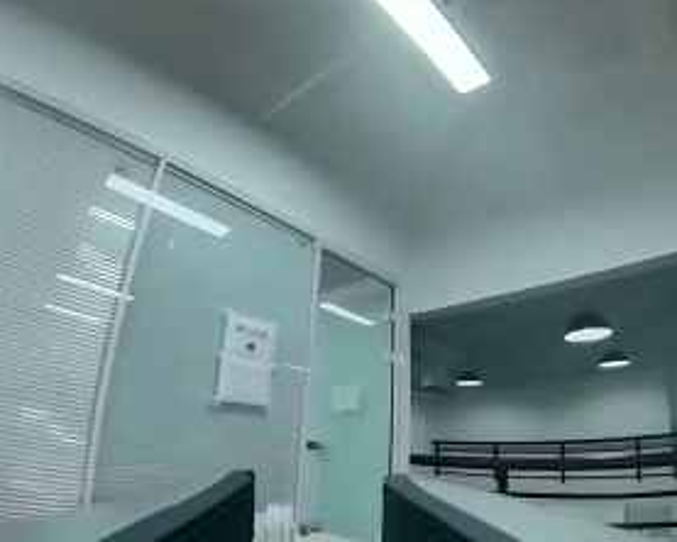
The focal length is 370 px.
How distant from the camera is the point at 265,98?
7.752 ft

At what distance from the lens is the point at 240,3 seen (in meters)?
2.010

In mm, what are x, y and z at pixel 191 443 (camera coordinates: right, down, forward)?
(-658, 769, 1484)

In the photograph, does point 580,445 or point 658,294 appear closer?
point 658,294

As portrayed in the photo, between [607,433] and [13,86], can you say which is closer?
[13,86]

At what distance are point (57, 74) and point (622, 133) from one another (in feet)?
11.188

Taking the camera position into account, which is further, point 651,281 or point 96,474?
point 651,281

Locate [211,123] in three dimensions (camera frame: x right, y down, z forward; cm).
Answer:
(-72.8, -86.5, 202.0)

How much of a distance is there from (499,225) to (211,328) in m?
2.169

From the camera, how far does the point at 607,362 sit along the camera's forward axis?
5.184 metres

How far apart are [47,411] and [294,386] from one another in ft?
4.015

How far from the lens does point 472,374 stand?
6283mm

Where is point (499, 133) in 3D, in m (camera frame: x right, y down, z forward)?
(1.310, -1.136, 2.829)

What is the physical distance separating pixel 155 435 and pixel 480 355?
6054 mm

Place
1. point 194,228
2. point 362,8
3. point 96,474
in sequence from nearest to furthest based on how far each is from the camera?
1. point 96,474
2. point 194,228
3. point 362,8

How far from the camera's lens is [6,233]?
1.147 metres

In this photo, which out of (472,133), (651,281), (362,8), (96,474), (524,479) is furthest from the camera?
(524,479)

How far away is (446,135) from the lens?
288.5cm

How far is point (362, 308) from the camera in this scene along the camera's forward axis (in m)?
2.651

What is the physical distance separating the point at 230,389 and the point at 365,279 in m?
1.383

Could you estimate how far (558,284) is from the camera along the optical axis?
226.9 centimetres

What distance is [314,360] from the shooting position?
7.095 feet

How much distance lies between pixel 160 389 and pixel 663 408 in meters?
7.106
